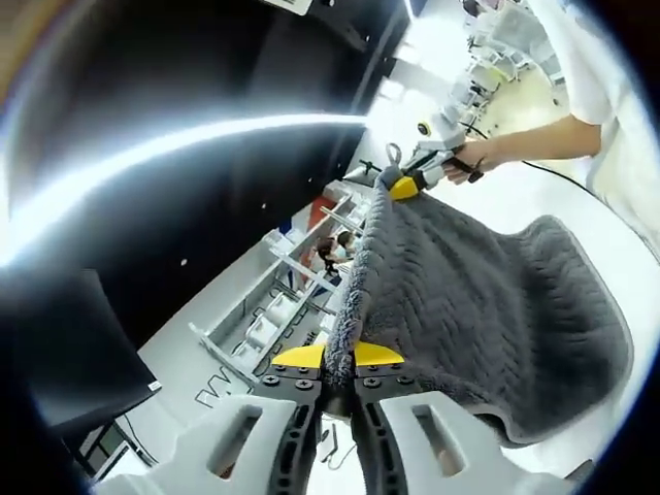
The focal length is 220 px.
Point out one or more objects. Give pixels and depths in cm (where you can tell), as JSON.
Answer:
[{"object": "white desk", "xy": [521, 201]}, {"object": "grey towel", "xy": [485, 309], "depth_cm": 17.7}]

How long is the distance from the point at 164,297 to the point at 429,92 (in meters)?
6.356

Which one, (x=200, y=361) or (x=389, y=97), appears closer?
(x=200, y=361)

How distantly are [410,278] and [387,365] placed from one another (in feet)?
0.384

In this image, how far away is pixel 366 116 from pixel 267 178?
11.370 ft

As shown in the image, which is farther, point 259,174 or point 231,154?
point 259,174

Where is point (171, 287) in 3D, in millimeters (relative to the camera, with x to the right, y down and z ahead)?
(-2021, 494, 2129)

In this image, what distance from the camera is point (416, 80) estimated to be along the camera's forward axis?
380.2 cm

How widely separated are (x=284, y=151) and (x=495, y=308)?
3347 millimetres

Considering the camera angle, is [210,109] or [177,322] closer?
[210,109]

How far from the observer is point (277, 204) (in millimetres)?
3732

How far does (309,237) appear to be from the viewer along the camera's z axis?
11.236 ft

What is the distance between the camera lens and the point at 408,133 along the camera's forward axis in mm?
4616

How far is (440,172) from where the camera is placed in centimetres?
28.7

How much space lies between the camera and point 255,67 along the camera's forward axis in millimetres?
1554

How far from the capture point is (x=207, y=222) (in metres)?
2.331

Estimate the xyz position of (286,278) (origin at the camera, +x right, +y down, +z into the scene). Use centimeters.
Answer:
(-74.5, 48.8, 331.3)

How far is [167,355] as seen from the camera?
1.821 m
